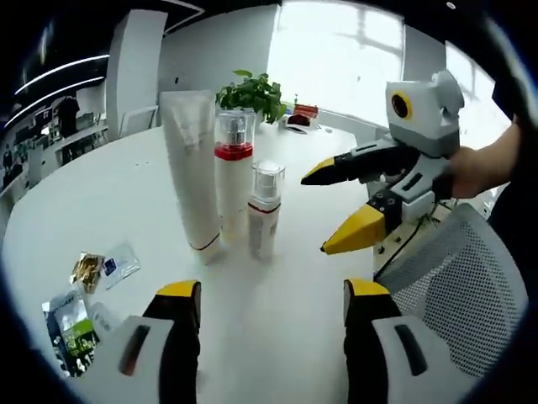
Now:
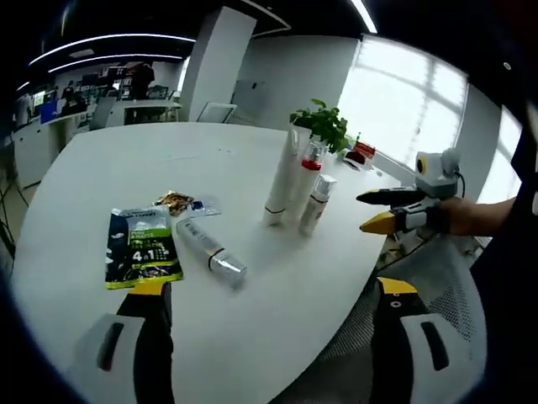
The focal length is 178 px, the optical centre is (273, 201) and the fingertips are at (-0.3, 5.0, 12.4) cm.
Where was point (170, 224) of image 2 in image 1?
[89, 307]
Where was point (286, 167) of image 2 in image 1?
[182, 173]
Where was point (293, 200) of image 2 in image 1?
[225, 214]
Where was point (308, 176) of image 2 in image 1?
[237, 169]
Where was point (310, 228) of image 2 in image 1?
[266, 251]
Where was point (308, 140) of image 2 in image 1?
[216, 113]
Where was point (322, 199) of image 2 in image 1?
[268, 206]
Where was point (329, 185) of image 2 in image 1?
[274, 179]
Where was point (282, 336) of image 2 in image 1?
out of view
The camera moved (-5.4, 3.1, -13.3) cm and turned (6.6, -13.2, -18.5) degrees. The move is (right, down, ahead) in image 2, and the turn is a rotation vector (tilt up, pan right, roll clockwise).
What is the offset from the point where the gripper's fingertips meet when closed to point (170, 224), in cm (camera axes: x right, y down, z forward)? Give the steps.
In image 1: (89, 307)
Lens distortion: too large to triangulate
Estimated depth ≈ 26.1 cm
Right of the camera ≈ -17.3 cm
Down from the camera ≈ 3.8 cm
Offset = (right, down, depth) − fingertips = (-17.3, 3.8, 26.1) − (-0.3, 5.0, 12.4) = (-17.0, -1.2, 13.7) cm
If I closed now, would that point be between the fingertips? no
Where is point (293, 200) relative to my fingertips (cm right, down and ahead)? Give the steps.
In image 1: (225, 214)
Lens distortion: small
With the camera's turn undone = (225, 214) rotated by (-6.6, 13.2, 18.5) degrees = (261, 225)
Parallax in x = 261 − 293 = -32 px
Pixels from centre = 261 − 273 = -12 px
Depth = (focal length × move right − pixels from centre × move ahead) ÷ parallax = (178 × (-5.4) − (-12) × (-13.3)) ÷ (-32) = (-961.2 − 159.6) ÷ (-32) = -1120.8 ÷ (-32) = 35.0 cm
Right of the camera ≈ 4.1 cm
Down from the camera ≈ -0.2 cm
Offset = (right, down, depth) − fingertips = (4.1, -0.2, 35.0) − (-0.3, 5.0, 12.4) = (4.4, -5.2, 22.6) cm
If I closed now, would that point be between the fingertips? no
